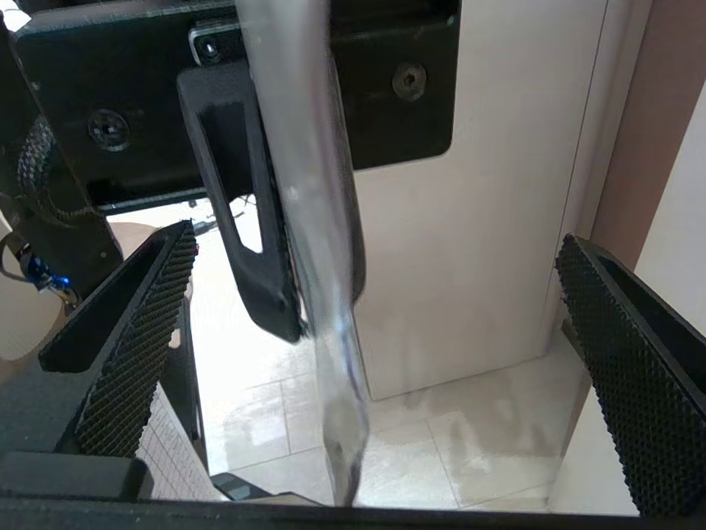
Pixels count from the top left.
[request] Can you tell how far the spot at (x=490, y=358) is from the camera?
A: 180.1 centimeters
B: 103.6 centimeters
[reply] B: 103.6 centimeters
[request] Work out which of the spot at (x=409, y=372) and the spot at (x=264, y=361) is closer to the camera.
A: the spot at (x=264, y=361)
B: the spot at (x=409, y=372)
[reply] B: the spot at (x=409, y=372)
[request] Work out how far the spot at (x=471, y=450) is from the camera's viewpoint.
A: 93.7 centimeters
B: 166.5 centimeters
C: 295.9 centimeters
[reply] A: 93.7 centimeters
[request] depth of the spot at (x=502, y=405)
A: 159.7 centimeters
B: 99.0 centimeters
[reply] B: 99.0 centimeters
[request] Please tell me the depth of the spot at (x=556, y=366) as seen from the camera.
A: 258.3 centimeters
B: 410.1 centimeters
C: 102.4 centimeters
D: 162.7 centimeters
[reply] C: 102.4 centimeters
